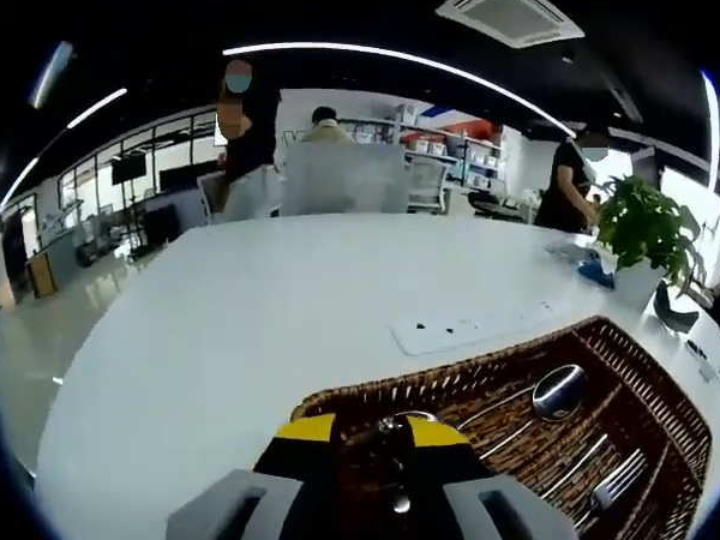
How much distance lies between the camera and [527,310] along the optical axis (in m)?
0.326

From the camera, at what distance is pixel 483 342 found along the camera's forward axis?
0.841ft

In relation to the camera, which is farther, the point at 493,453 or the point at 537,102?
the point at 537,102

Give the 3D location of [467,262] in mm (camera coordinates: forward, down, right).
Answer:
(492, -19, 221)

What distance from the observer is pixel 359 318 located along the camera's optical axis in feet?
0.979

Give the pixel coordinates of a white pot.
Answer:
[634, 288]

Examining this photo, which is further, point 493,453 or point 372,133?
point 372,133

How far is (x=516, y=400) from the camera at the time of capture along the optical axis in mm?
161

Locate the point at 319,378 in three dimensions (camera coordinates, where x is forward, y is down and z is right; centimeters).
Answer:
(20.9, 9.6, -3.7)

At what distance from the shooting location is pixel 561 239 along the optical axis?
33.23 inches

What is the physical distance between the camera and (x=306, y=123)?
12.220 ft

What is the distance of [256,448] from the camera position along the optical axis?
138 millimetres

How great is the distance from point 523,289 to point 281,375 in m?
0.414

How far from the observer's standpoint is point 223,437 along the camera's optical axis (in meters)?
0.141

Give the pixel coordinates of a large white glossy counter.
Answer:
(240,343)

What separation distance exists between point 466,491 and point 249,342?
252mm

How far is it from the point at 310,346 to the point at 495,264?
433 millimetres

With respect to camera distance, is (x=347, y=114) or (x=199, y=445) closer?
(x=199, y=445)

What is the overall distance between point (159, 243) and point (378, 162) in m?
3.356
